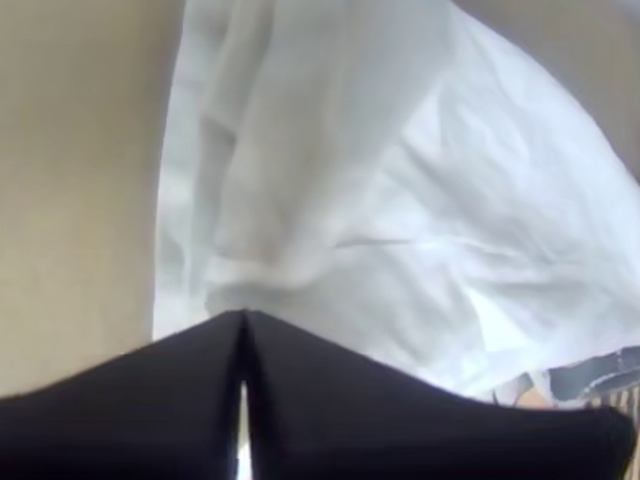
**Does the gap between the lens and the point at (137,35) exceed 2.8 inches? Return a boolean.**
True

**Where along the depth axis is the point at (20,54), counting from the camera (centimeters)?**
Roughly 12.1 centimeters.

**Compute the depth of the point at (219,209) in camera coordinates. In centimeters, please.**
Roughly 14.9 centimeters.

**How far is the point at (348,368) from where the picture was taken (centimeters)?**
Roughly 7.3 centimeters.

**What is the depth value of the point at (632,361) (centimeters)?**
Roughly 37.8 centimeters.

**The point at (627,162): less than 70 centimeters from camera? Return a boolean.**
True

